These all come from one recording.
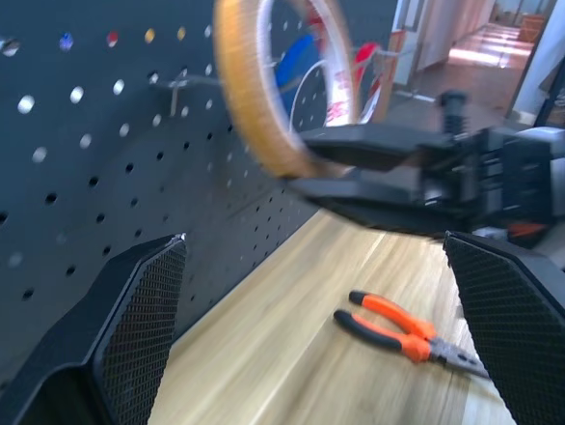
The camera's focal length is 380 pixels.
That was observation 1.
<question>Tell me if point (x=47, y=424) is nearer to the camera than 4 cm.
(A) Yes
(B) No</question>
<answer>B</answer>
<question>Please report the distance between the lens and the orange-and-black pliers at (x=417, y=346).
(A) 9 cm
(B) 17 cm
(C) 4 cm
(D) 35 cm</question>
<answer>D</answer>
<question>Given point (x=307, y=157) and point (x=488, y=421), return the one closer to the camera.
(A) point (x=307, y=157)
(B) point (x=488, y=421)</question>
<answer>A</answer>
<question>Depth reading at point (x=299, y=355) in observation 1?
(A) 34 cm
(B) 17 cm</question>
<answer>A</answer>
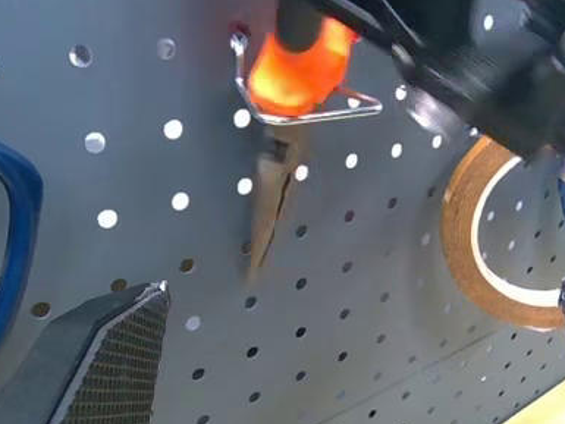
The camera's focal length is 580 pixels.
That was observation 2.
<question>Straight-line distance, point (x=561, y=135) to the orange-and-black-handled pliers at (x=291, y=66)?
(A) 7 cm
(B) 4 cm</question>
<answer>A</answer>
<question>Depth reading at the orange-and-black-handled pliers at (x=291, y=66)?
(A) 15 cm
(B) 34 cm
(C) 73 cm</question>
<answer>A</answer>
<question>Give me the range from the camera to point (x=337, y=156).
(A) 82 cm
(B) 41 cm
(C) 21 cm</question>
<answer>C</answer>
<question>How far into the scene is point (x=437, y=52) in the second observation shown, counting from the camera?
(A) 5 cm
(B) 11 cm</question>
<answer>B</answer>
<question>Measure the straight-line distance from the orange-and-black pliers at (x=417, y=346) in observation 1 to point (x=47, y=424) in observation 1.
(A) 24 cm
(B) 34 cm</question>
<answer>B</answer>
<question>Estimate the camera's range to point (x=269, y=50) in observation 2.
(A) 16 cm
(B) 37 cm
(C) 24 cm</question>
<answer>A</answer>
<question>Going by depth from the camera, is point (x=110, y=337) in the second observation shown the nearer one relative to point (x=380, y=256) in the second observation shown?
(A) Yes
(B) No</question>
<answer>A</answer>
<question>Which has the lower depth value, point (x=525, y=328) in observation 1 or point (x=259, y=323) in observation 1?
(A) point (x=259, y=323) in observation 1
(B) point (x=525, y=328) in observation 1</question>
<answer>B</answer>
